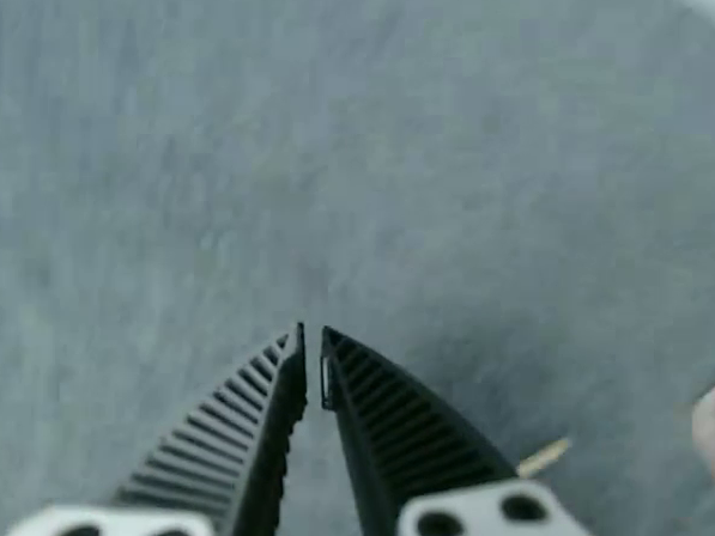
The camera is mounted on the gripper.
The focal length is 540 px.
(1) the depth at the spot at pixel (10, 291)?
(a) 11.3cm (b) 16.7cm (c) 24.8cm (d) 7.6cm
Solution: c
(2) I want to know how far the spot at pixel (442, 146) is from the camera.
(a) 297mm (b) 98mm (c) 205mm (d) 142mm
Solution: a
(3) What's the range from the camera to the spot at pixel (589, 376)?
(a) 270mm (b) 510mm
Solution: a
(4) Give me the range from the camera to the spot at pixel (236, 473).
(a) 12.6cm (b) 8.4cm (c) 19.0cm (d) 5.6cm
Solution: b
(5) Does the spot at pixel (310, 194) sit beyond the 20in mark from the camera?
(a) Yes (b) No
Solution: b
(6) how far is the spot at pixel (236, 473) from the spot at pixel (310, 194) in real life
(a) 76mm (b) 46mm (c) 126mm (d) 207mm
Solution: d
